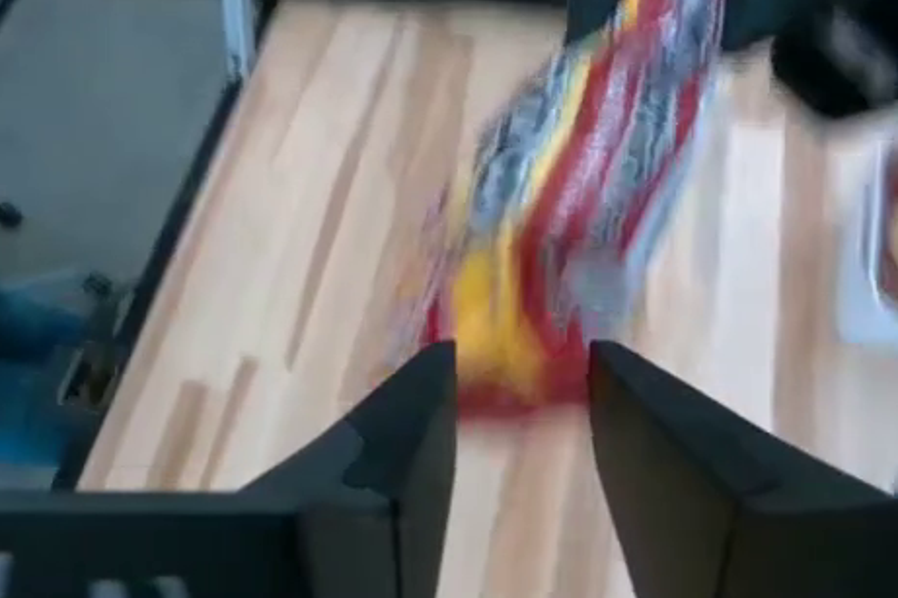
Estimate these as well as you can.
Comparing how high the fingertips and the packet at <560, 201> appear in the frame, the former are lower.
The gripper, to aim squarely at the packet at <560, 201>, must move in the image up.
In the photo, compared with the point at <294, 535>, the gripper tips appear higher.
